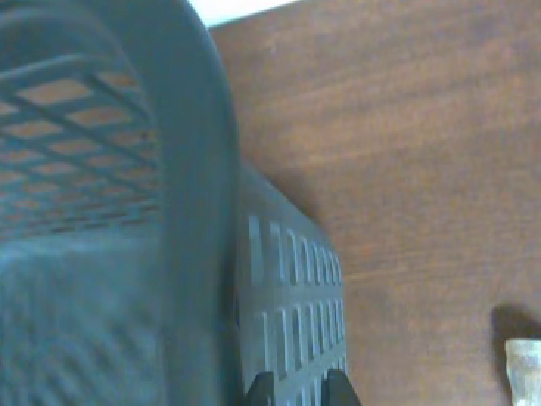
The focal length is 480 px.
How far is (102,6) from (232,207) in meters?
0.058

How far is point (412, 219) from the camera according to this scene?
1.159 ft

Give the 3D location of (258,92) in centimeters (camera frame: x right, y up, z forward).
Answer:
(-0.9, 9.6, 42.2)

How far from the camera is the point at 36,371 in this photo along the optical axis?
44.4 cm

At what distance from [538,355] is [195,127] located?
0.278 m

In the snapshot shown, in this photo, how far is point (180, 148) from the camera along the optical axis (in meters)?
0.098

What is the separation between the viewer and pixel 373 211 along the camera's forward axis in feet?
1.199

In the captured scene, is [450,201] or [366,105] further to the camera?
[366,105]

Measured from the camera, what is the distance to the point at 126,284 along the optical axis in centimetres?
41.1

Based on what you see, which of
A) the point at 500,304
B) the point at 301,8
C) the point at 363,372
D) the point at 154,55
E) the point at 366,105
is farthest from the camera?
the point at 301,8

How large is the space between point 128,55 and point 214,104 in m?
0.025

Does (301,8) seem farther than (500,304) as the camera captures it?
Yes

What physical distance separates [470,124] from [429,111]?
0.106ft

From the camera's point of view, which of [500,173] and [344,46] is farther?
[344,46]

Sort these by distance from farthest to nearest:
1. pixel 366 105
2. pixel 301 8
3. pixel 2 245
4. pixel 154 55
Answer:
pixel 2 245
pixel 301 8
pixel 366 105
pixel 154 55

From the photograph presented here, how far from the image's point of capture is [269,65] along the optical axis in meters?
0.423

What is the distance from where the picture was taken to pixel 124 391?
0.407 meters

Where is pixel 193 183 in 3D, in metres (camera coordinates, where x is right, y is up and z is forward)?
(-0.015, 0.004, 0.095)

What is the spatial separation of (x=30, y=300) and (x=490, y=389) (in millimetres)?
396

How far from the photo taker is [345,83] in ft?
1.285

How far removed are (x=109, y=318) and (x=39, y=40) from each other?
1.047 feet

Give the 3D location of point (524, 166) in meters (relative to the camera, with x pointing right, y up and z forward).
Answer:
(0.181, 0.026, 0.328)

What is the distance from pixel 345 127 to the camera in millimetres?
386
